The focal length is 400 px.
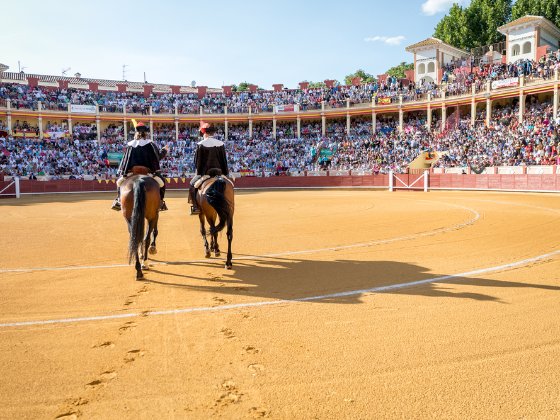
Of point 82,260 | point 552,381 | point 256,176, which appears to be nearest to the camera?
point 552,381

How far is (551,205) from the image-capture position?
14.5 meters

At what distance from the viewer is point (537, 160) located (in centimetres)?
2411

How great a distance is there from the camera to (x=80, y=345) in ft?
10.6

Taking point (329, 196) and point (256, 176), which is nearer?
point (329, 196)

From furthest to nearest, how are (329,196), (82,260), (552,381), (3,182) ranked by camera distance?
(3,182) → (329,196) → (82,260) → (552,381)

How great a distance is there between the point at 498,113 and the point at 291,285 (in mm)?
34735

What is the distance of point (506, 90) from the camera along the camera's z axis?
32078mm

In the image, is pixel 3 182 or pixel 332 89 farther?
pixel 332 89

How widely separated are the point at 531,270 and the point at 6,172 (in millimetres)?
36117

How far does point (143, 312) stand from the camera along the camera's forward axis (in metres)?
4.03

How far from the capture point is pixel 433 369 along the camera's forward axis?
2805 mm

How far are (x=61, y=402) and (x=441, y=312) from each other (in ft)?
10.7

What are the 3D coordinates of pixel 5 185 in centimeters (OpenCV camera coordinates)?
(-1862, -167, 2690)

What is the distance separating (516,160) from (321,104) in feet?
68.8

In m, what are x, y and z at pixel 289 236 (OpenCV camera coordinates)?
(0.21, 0.59, 8.92)

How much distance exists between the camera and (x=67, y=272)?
573 centimetres

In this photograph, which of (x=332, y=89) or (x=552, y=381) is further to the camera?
(x=332, y=89)

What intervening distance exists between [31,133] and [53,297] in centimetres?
3964

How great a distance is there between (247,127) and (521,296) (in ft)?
144

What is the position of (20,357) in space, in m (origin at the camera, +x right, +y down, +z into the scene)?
(-1.98, 1.13, 3.03)

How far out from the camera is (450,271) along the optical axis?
18.0 feet

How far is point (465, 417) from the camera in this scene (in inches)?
90.4
